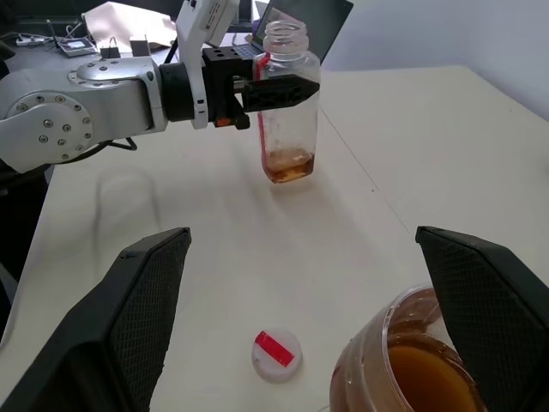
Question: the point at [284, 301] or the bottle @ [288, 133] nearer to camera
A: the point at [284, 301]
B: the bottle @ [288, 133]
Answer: A

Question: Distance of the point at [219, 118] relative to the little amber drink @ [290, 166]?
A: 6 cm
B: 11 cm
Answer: B

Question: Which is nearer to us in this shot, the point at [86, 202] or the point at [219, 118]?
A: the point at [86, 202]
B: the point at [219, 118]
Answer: B

